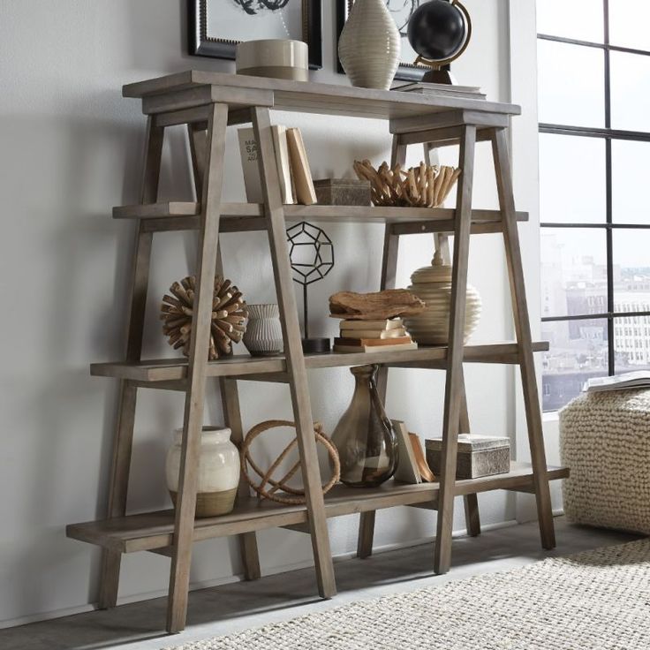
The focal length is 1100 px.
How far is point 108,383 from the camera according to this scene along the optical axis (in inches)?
117

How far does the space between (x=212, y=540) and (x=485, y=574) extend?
0.79 metres

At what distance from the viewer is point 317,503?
9.62ft

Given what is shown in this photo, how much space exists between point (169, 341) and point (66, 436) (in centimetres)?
37

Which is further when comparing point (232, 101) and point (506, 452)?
point (506, 452)

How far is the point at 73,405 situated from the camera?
291 cm

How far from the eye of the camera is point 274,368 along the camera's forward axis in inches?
113

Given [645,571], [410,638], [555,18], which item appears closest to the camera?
[410,638]

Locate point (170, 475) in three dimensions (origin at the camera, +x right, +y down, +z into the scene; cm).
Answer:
(-40, 39, 286)

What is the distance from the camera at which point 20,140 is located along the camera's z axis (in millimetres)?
2805

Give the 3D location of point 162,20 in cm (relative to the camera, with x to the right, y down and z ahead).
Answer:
(-46, -85, 307)

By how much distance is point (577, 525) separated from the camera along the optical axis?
3.86 meters

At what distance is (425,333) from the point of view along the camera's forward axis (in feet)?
11.1

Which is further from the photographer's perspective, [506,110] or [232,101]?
[506,110]

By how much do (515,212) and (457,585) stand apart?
3.85 feet

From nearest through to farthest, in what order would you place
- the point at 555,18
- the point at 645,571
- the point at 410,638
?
1. the point at 410,638
2. the point at 645,571
3. the point at 555,18

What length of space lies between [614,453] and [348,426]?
0.97m

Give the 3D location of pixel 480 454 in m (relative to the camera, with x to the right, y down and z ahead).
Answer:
(0.49, 0.40, 3.42)

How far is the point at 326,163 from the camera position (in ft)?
11.3

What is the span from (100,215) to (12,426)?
60 centimetres

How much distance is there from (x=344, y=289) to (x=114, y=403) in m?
0.88

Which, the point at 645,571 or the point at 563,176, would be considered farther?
the point at 563,176

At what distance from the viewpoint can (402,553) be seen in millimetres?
3555
